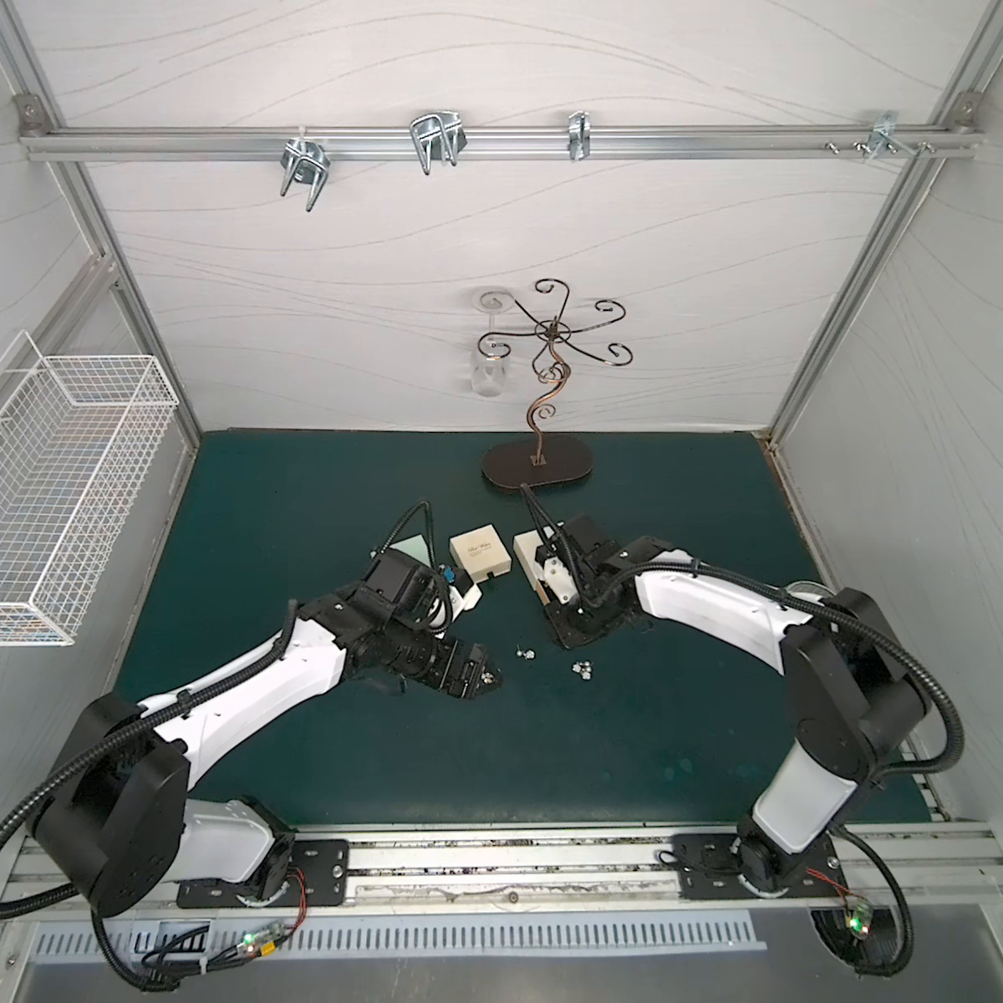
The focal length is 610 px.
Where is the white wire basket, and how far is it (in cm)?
(84, 436), 79.0 cm
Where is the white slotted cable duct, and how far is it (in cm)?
(715, 934), 71.7 cm
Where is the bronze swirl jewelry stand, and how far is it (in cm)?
(555, 354), 98.8 cm
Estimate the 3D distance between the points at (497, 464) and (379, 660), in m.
0.60
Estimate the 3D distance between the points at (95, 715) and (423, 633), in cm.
36.1
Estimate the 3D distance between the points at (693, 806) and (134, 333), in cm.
113.2
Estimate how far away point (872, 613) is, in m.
0.50
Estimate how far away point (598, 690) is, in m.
0.91
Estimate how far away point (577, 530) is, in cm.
75.2
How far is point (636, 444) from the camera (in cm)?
121.1
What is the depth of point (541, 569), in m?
0.87
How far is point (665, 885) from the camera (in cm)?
74.3
